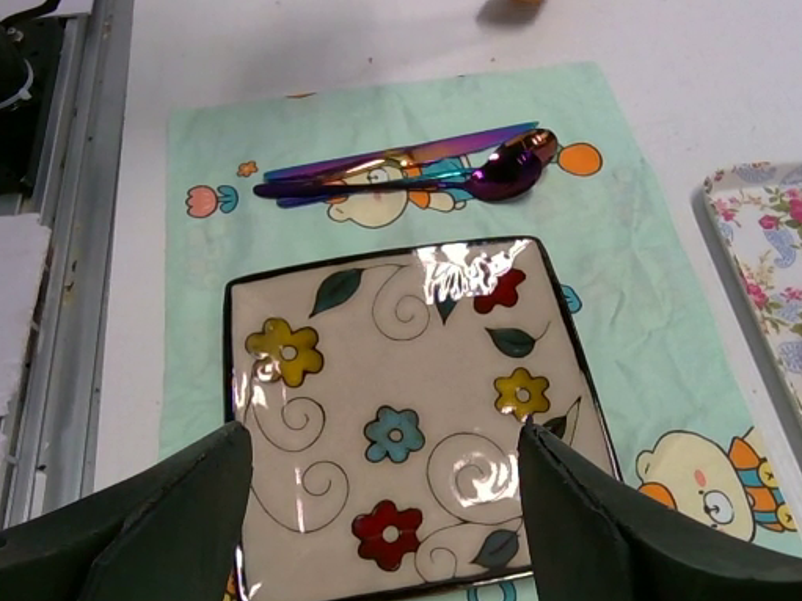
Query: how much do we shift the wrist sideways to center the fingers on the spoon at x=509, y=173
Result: 2.9 inches right to line up with the spoon at x=509, y=173.
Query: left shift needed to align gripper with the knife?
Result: No.
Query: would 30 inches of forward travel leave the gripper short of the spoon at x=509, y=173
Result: No.
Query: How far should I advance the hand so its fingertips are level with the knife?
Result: The knife is 13.6 inches ahead.
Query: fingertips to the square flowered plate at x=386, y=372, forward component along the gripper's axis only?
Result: Estimated 6.1 inches.
